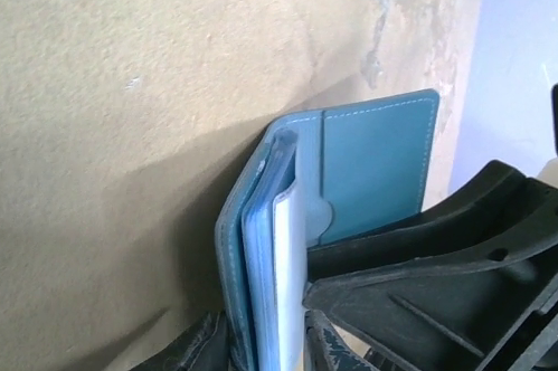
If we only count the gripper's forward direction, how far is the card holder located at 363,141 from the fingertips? around 3.4 in
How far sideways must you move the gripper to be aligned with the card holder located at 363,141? 1.5 in right
